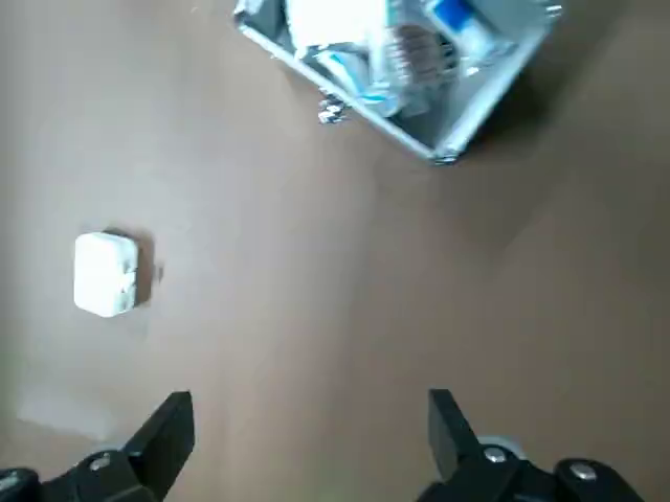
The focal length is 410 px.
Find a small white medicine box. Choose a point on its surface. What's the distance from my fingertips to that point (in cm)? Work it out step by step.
Where the fingertips would meet: pixel (314, 394), depth ~ 15.6 cm
Small white medicine box: pixel (106, 274), depth ~ 55.0 cm
Forward = object depth - fingertip depth = 55.0 - 15.6 = 39.4 cm
Right of the fingertips ~ -30.6 cm
Down from the fingertips ~ -2.5 cm
Straight-line distance = sqrt(forward**2 + right**2 + down**2) = sqrt(39.4**2 + (-30.6)**2 + (-2.5)**2) = 49.9 cm
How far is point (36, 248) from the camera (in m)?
0.61
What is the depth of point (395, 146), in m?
0.49
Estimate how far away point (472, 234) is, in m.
0.50
